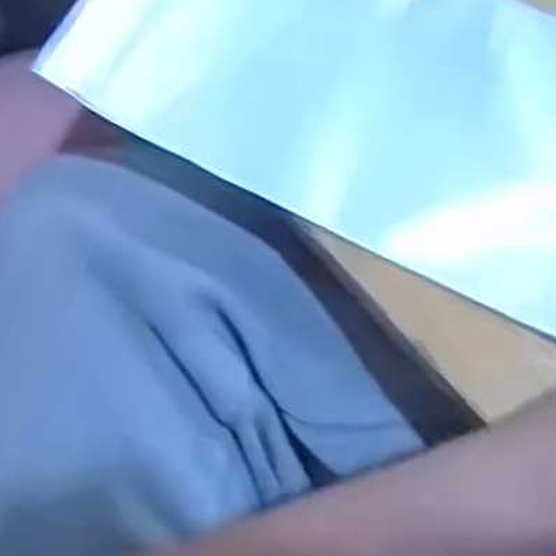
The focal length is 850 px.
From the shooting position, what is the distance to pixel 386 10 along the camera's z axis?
364mm

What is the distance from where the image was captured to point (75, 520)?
36.0 cm

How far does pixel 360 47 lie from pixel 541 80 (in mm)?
79

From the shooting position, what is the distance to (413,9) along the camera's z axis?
364 millimetres

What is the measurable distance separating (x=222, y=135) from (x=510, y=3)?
0.139 meters

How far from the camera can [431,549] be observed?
0.246 m

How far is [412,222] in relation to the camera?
13.38 inches

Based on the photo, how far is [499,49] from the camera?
35.5 cm

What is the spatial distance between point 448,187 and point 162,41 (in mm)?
134

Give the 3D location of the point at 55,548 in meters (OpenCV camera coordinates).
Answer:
(-0.090, 0.110, 0.358)

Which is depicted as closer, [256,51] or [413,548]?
[413,548]

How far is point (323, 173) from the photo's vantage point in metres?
0.346

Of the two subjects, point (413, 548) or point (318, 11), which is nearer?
point (413, 548)

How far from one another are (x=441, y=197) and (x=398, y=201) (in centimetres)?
1.8

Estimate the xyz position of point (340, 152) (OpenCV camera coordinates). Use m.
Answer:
(0.026, -0.052, 0.350)

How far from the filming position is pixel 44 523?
35.9 cm

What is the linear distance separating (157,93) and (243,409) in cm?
13.6

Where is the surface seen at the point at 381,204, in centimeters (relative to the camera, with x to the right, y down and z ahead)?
(4.2, -3.0, 34.2)

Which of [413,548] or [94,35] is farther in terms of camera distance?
[94,35]

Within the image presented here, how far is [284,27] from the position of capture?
0.362m

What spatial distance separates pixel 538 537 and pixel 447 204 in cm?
14.8
